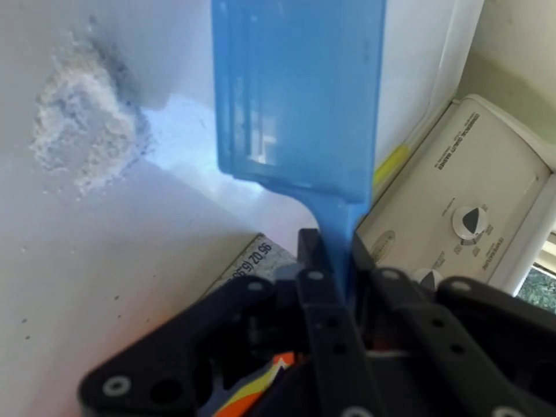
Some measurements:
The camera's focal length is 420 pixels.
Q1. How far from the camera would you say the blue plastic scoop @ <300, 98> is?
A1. 15 centimeters, roughly.

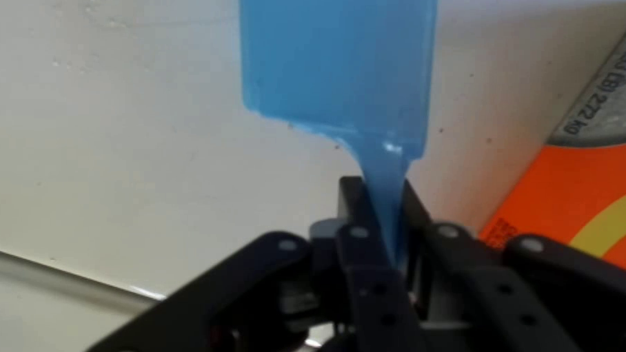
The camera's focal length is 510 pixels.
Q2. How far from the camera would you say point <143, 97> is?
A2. 17 centimeters, roughly.

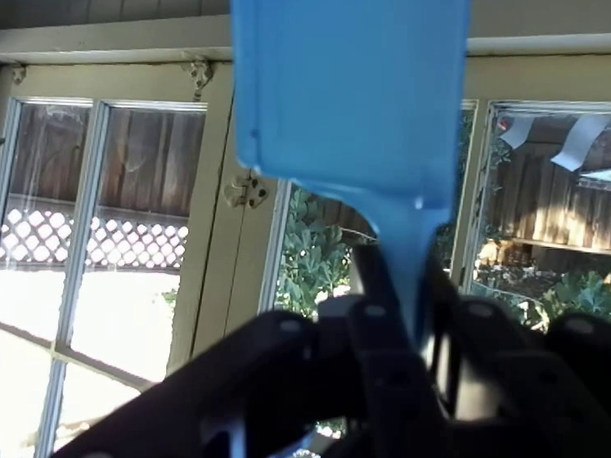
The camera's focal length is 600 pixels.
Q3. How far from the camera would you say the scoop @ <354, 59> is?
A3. 14 centimeters, roughly.

